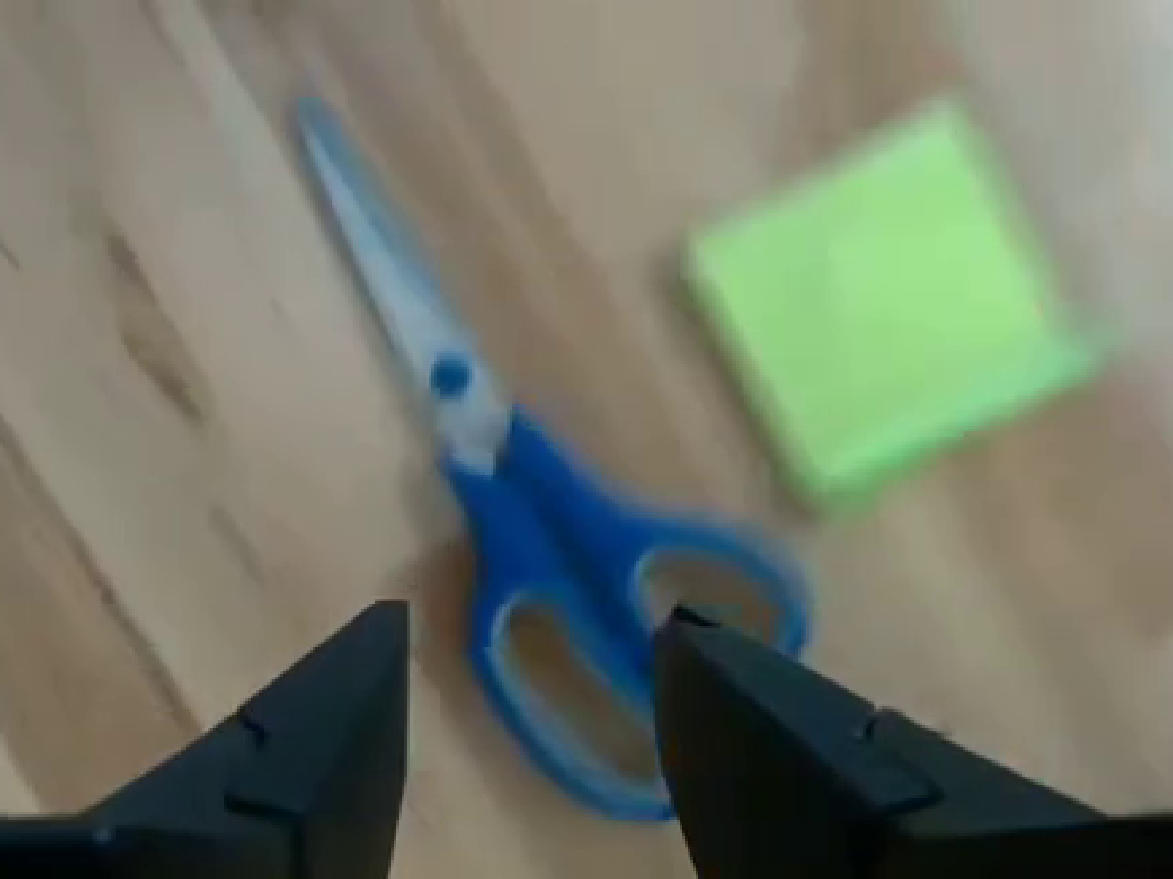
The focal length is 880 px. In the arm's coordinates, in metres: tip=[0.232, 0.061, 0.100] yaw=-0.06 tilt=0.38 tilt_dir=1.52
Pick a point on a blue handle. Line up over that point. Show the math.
Blue handle: pixel (521, 575)
Where the gripper would land: (502, 575)
Offset right in the image ≈ 0.005 m
Offset up in the image ≈ -0.001 m
Image right, in the arm's axes = (cos(yaw), sin(yaw)) = (cos(-0.06), sin(-0.06)) = (0.998, -0.060)
Image up, in the arm's axes = (-sin(yaw), cos(yaw)) = (0.060, 0.998)
Move = offset right × image right + offset up × image up = 0.005 × (0.998, -0.060) + (-0.001) × (0.060, 0.998) = (0.005, -0.001) m
Goal = tip + move = (0.232, 0.061) + (0.005, -0.001) = (0.237, 0.060) m
Length of the move = √(0.005² + (-0.001)²) = 0.005 m
Lined up before moving (within 0.02 m)? 0.005 < 0.02, so yes
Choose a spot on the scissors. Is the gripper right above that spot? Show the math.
Scissors: pixel (567, 540)
Where the gripper would land: (502, 575)
Offset right in the image ≈ 0.016 m
Offset up in the image ≈ 0.008 m
Image right, in the arm's axes = (cos(yaw), sin(yaw)) = (cos(-0.06), sin(-0.06)) = (0.998, -0.060)
Image up, in the arm's axes = (-sin(yaw), cos(yaw)) = (0.060, 0.998)
Move = offset right × image right + offset up × image up = 0.016 × (0.998, -0.060) + 0.008 × (0.060, 0.998) = (0.016, 0.007) m
Goal = tip + move = (0.232, 0.061) + (0.016, 0.007) = (0.248, 0.068) m
Length of the move = √(0.016² + 0.007²) = 0.017 m
Lined up (within 0.02 m)? 0.017 < 0.02, so yes
